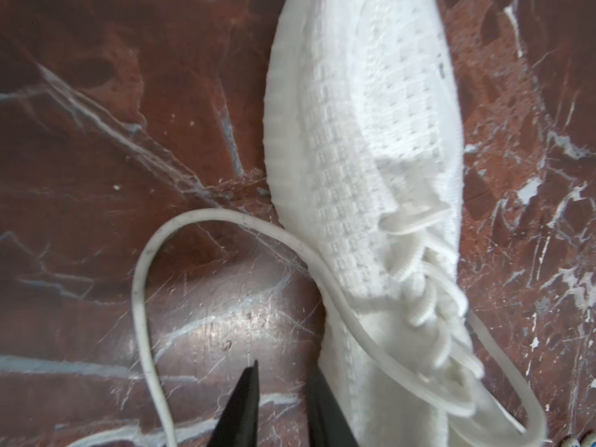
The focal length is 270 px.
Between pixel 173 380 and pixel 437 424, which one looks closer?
pixel 437 424

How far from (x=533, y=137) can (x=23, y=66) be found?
256 millimetres

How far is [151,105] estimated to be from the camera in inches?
4.05

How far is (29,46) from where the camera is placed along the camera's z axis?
0.087m

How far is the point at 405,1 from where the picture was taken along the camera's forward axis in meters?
0.100

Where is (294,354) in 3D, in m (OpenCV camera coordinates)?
(-0.002, 0.067, 0.151)

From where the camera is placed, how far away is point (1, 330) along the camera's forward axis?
0.099 metres

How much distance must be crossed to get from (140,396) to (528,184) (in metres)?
0.253

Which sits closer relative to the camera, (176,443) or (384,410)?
(384,410)

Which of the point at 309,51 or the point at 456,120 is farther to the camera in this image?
the point at 456,120

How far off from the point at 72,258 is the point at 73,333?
0.031 m

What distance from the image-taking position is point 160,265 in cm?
11.6

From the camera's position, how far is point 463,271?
18.4 cm

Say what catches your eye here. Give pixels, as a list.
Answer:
- loose lace (142, 288)

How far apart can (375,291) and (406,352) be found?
0.076 ft

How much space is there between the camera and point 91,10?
91 mm

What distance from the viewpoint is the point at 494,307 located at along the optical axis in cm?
20.3

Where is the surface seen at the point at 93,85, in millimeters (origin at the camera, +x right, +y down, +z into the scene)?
(-74, -46, 95)
